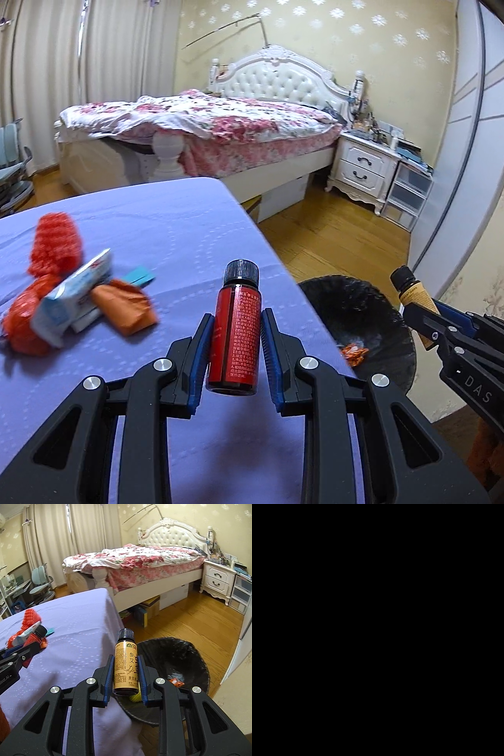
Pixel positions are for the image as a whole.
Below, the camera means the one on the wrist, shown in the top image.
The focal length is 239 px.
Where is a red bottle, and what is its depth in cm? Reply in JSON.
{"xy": [234, 333], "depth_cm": 10.1}
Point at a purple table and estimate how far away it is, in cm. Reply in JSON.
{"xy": [164, 233], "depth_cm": 27.5}
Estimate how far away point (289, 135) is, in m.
1.042
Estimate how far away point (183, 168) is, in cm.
66.9
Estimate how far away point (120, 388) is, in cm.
6.7
